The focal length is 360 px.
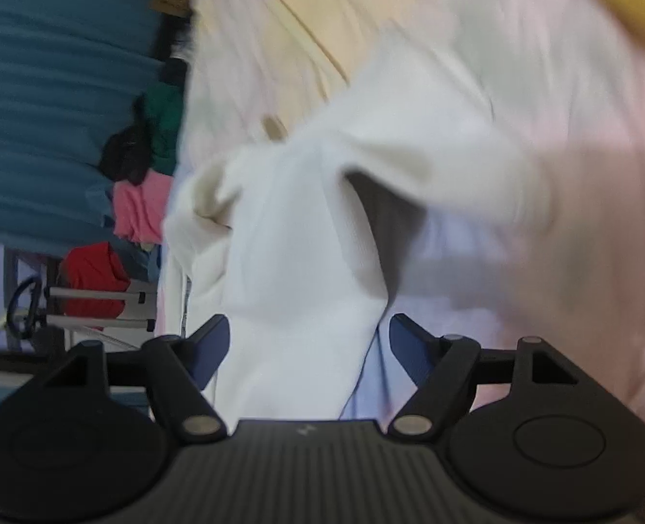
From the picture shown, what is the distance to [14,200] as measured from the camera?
44.05 inches

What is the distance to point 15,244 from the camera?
115.6cm

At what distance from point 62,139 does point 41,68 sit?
14.26 inches

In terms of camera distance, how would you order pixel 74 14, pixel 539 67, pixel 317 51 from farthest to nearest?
pixel 74 14 → pixel 317 51 → pixel 539 67

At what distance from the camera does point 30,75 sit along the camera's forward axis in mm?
1019

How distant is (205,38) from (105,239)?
1165mm

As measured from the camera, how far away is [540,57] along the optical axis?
0.17 metres

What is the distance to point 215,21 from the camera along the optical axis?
1.716ft

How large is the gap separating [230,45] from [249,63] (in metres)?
0.09

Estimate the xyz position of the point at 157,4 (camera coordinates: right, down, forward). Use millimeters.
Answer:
(-689, -1078, 1110)

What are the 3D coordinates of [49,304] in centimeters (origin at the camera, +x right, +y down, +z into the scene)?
(-102.7, 17.5, 107.5)

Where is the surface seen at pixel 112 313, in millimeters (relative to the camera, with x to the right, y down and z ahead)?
(-799, 206, 1205)

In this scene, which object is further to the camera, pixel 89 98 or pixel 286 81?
pixel 89 98

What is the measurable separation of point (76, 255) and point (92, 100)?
2.271ft

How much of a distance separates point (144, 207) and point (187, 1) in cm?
86.6

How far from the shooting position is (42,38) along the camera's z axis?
98.5 cm

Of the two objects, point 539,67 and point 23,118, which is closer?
point 539,67

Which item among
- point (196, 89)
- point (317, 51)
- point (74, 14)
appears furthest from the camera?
point (74, 14)

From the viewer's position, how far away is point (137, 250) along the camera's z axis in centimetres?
133.0

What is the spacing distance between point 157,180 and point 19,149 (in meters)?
0.74

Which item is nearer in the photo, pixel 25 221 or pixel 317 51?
pixel 317 51

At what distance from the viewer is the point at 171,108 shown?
40.75 inches

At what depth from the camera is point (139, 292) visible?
1.30m
